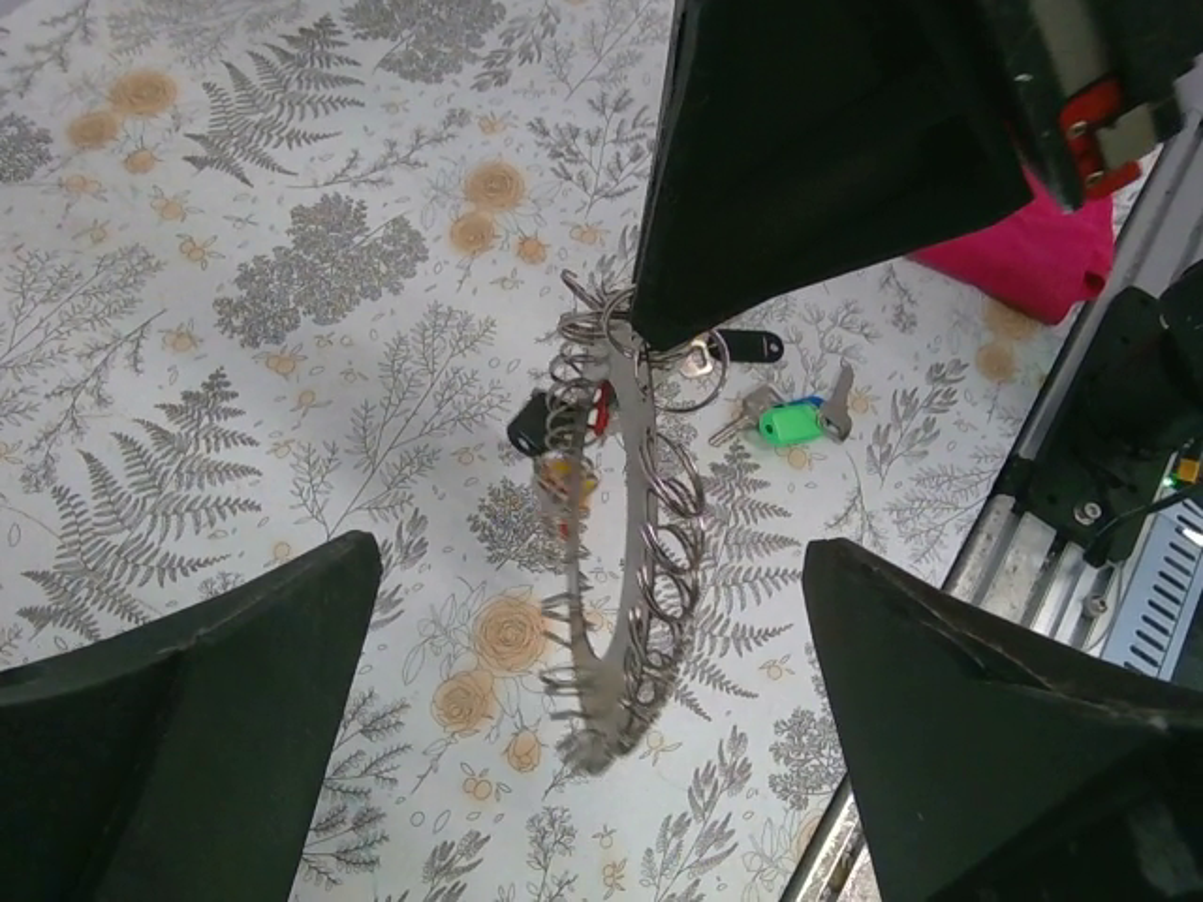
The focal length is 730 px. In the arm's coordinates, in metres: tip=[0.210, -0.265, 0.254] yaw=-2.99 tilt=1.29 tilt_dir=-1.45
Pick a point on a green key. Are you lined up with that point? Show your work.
Green key: at (792, 423)
Going straight down, the gripper lands at: (535, 688)
Gap right in the picture ≈ 0.142 m
Gap up in the picture ≈ 0.148 m
Picture right, in the arm's axes = (cos(yaw), sin(yaw)) = (cos(-2.99), sin(-2.99)) = (-0.989, -0.151)
Picture up, in the arm's axes = (-sin(yaw), cos(yaw)) = (0.151, -0.989)
Move = gap right × picture right + gap up × picture up = 0.142 × (-0.989, -0.151) + 0.148 × (0.151, -0.989) = (-0.118, -0.168) m
New position = tip + move = (0.210, -0.265) + (-0.118, -0.168) = (0.092, -0.433) m
Distance to move = √((-0.118)² + (-0.168)²) = 0.205 m
Lined up (within 0.02 m)? 0.205 ≥ 0.02, so no
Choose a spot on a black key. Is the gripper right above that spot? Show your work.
Black key: at (754, 346)
Going straight down, the gripper lands at: (535, 688)
Gap right in the picture ≈ 0.126 m
Gap up in the picture ≈ 0.204 m
Picture right, in the arm's axes = (cos(yaw), sin(yaw)) = (cos(-2.99), sin(-2.99)) = (-0.989, -0.151)
Picture up, in the arm's axes = (-sin(yaw), cos(yaw)) = (0.151, -0.989)
Move = gap right × picture right + gap up × picture up = 0.126 × (-0.989, -0.151) + 0.204 × (0.151, -0.989) = (-0.094, -0.221) m
New position = tip + move = (0.210, -0.265) + (-0.094, -0.221) = (0.116, -0.486) m
Distance to move = √((-0.094)² + (-0.221)²) = 0.240 m
Lined up (within 0.02 m)? 0.240 ≥ 0.02, so no
